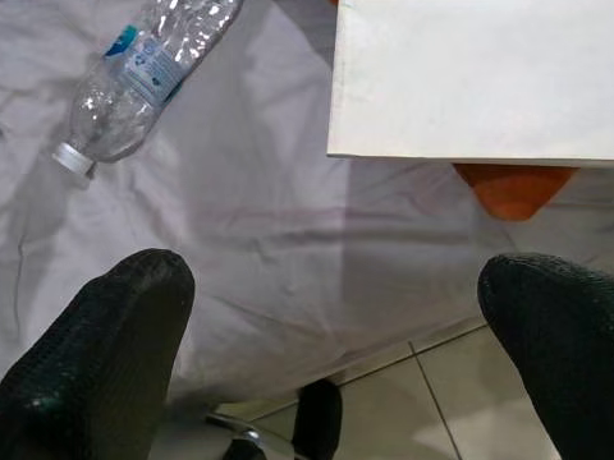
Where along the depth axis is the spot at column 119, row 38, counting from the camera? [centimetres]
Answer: 41.2 centimetres
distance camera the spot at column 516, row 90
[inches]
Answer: 8.1 inches
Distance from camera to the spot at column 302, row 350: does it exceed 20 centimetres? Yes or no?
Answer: Yes
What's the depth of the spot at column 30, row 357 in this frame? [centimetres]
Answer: 6.5 centimetres
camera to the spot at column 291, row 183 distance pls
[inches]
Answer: 13.6 inches
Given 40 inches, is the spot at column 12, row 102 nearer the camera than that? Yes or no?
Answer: Yes
